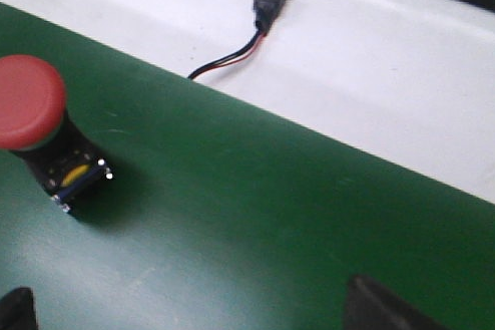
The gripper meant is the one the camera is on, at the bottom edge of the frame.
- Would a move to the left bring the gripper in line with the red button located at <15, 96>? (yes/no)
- yes
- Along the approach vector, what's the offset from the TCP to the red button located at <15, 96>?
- 6.7 cm
